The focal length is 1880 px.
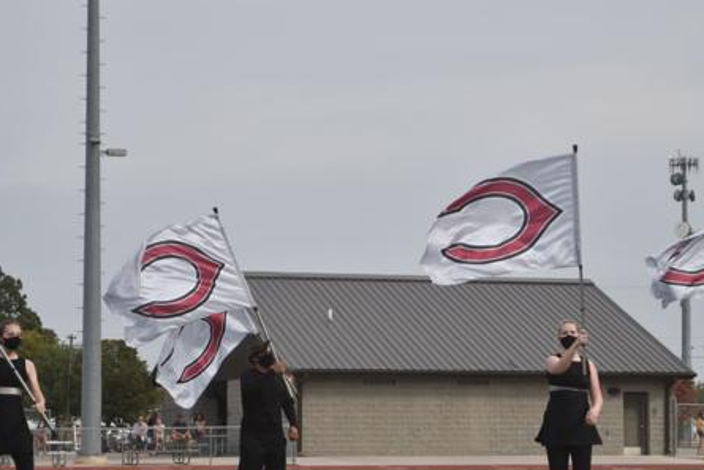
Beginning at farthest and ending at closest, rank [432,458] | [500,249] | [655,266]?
[432,458]
[655,266]
[500,249]

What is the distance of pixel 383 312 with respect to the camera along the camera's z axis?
6598cm

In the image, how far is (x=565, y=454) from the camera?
55.2 feet

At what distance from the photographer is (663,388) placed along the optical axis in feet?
218

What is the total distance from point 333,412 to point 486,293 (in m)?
9.95

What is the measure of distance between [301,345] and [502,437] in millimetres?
7483

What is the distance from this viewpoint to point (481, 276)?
70.7ft

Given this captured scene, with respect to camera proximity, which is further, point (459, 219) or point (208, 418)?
point (208, 418)

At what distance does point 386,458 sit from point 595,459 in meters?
6.81

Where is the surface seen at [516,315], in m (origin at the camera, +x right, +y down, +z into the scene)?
(5.89, 2.89, 67.17)

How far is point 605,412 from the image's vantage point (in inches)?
2548

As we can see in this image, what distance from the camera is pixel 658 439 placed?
65570 mm

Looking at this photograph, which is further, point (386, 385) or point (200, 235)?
point (386, 385)

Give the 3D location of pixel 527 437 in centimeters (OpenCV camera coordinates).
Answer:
(596, 688, 6369)

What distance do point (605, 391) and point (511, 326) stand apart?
163 inches

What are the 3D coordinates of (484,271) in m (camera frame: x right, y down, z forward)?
(1.53, 0.42, 21.63)

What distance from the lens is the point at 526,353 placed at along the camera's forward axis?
212 ft

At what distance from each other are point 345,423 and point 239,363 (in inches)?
183

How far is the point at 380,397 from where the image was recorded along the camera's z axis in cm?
6215

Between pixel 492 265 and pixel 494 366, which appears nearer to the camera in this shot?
pixel 492 265

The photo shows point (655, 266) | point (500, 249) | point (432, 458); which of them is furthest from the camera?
point (432, 458)

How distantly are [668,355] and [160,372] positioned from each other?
38.8m

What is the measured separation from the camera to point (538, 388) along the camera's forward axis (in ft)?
210
